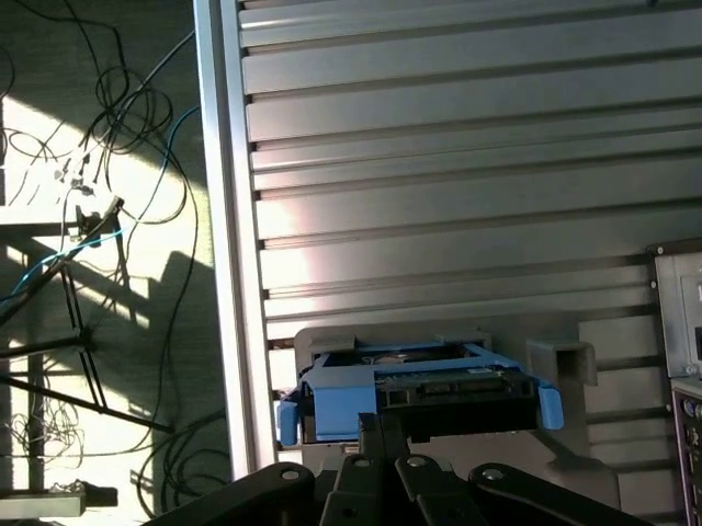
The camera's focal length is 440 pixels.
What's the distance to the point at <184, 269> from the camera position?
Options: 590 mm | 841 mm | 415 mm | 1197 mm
1197 mm
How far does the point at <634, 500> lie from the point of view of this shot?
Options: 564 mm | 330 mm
330 mm
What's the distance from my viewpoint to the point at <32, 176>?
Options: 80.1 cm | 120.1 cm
120.1 cm
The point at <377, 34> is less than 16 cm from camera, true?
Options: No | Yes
No
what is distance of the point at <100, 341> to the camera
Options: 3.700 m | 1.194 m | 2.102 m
1.194 m
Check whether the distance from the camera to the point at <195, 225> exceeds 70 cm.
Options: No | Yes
Yes
